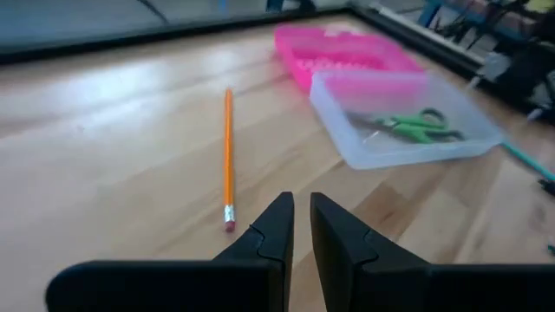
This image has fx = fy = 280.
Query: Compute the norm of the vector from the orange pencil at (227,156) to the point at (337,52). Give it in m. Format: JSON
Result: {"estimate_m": 0.317}
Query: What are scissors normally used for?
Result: They are used for cutting things such as paper.
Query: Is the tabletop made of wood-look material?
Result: Yes, it looks like wood.
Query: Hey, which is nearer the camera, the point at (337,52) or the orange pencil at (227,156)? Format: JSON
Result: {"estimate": "orange pencil"}
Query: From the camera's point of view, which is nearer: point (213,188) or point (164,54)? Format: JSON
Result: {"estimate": "point (213,188)"}
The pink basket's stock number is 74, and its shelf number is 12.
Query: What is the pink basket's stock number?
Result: The pink basket's stock number is 74.
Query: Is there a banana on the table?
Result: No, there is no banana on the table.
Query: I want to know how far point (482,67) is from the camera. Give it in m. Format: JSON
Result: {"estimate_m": 0.543}
